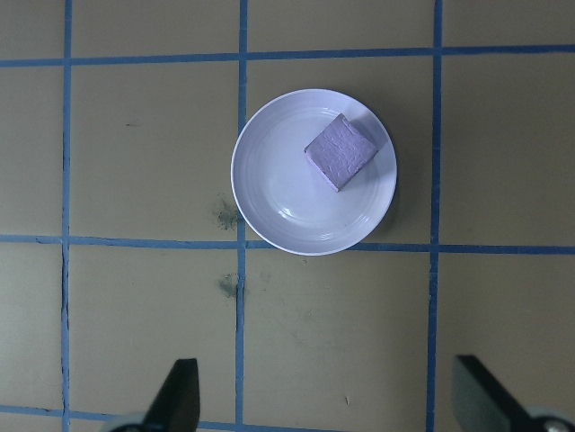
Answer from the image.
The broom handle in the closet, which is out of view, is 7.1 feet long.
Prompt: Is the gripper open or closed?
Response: It is open.

Prompt: What is the depth value of point (120, 208)? In cm, please. Digits only.
Response: 54.9

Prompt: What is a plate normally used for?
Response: A plate is normally used for serving or holding food.

Prompt: What distance is the block at pixel (340, 151) from the camera at? In cm, please. Digits only.
Response: 45.4

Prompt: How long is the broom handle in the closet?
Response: The broom handle is 7.1 feet long.

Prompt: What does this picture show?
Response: A small purplish block sits on a round, pale plate on a tan surface marked with a grid of blue lines, with dark gripper fingers at the bottom edge.

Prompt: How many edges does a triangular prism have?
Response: Nine edges

